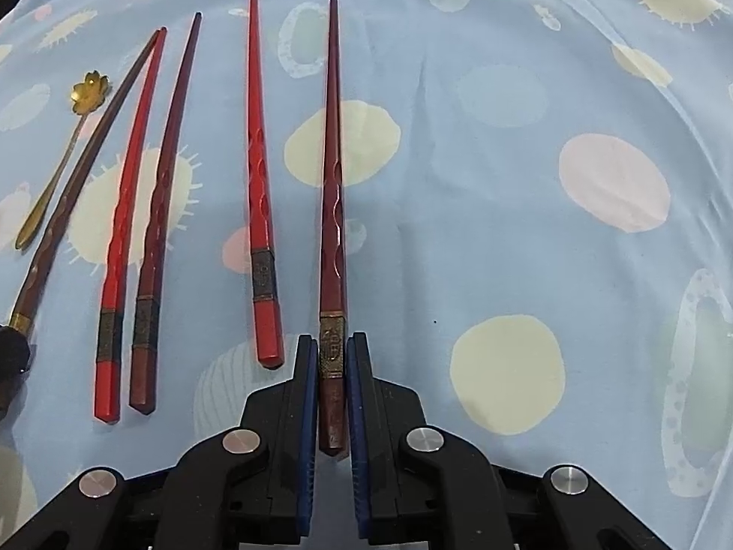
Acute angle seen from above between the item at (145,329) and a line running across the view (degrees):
90
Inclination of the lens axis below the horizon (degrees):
62
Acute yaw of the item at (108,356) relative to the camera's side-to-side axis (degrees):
86
